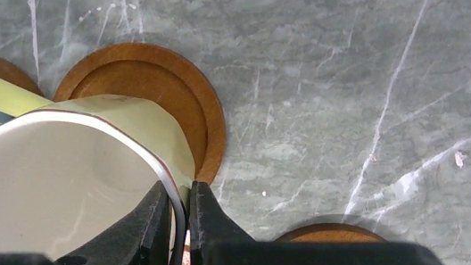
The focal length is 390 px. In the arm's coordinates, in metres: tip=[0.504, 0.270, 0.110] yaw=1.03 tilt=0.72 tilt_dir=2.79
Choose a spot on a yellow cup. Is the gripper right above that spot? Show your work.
Yellow cup: pixel (55, 172)
Going straight down, the gripper lands at: (212, 149)
Gap right in the image ≈ -0.060 m
Gap up in the image ≈ 0.001 m
Image right, in the arm's axes = (cos(yaw), sin(yaw)) = (cos(1.03), sin(1.03)) = (0.515, 0.857)
Image up, in the arm's axes = (-sin(yaw), cos(yaw)) = (-0.857, 0.515)
Move = gap right × image right + gap up × image up = -0.060 × (0.515, 0.857) + 0.001 × (-0.857, 0.515) = (-0.032, -0.051) m
Goal = tip + move = (0.504, 0.270) + (-0.032, -0.051) = (0.472, 0.219) m
Distance to move = √((-0.032)² + (-0.051)²) = 0.060 m
Lined up (within 0.02 m)? 0.060 ≥ 0.02, so no
